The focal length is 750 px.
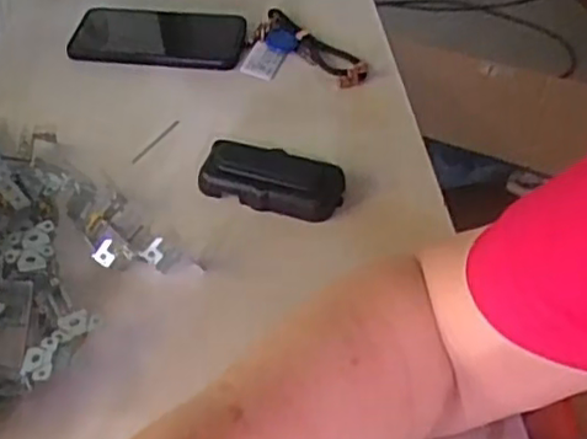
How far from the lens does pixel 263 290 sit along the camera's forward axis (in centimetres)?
52.4

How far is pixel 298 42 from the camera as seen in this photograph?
0.721m

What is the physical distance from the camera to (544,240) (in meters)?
0.351

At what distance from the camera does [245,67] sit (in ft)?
2.289

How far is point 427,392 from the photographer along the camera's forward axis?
39.8 cm

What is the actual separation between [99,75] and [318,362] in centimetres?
44.7

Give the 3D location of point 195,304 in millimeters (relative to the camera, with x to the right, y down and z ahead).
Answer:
(-68, 58, 511)

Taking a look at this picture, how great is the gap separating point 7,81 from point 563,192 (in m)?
0.519

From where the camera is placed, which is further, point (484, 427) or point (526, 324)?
point (484, 427)

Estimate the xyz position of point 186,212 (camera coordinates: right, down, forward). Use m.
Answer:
(-0.082, -0.006, 0.567)

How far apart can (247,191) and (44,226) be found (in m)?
0.153

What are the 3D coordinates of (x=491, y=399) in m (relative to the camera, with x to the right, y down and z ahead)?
(0.104, 0.095, 0.418)

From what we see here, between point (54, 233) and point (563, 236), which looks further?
point (54, 233)

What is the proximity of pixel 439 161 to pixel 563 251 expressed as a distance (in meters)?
0.770

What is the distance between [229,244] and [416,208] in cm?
14.3

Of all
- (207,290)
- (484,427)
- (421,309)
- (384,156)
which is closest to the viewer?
(421,309)

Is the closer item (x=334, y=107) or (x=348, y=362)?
(x=348, y=362)

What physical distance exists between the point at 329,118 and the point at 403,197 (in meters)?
0.109

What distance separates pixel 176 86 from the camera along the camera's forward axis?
68.0cm

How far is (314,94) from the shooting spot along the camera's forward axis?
0.673 m

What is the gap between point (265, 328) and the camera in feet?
1.667

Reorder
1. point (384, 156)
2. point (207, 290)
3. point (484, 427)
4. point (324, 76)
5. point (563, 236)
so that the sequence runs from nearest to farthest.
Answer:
point (563, 236) → point (484, 427) → point (207, 290) → point (384, 156) → point (324, 76)

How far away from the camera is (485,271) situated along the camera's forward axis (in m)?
0.373
